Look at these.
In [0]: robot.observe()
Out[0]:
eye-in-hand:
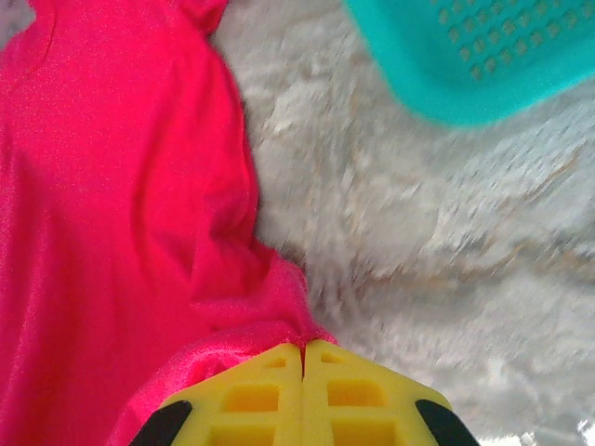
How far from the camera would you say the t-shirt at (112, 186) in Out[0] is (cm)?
Roughly 33.9 centimetres
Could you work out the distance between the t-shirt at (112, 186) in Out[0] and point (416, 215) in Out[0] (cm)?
Roughly 27.2 centimetres
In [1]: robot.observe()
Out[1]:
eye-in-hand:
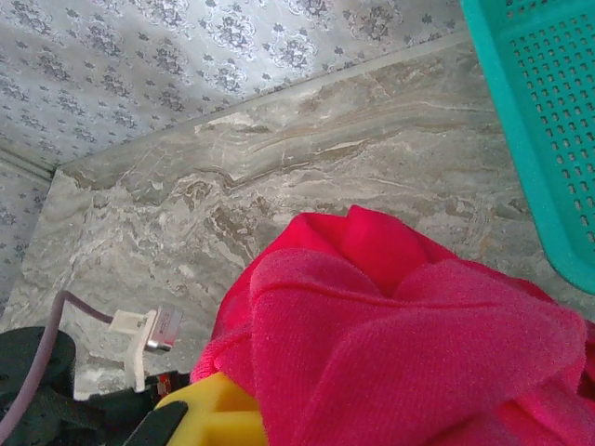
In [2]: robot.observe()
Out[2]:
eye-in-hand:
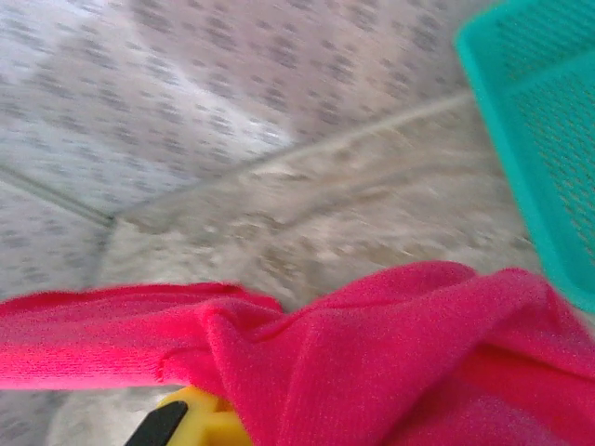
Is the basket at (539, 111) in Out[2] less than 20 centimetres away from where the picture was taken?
Nope
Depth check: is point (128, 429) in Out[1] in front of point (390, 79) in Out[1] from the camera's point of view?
Yep
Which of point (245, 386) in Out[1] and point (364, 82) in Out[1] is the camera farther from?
Point (364, 82) in Out[1]
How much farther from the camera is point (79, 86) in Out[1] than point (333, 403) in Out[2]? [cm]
51.4 centimetres
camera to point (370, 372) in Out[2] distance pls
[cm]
Roughly 7.4 centimetres
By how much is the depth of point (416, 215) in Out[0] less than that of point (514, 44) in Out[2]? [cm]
17.7 centimetres
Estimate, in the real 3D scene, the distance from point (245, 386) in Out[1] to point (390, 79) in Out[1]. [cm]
Roughly 45.2 centimetres
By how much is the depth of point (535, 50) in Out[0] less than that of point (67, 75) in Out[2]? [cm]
32.9 centimetres
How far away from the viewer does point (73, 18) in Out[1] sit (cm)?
Roughly 46.6 centimetres
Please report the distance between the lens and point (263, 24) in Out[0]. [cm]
Roughly 29.4 centimetres
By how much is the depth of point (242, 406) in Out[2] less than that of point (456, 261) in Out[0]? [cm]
16.8 centimetres
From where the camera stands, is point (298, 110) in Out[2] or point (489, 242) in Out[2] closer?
Point (489, 242) in Out[2]
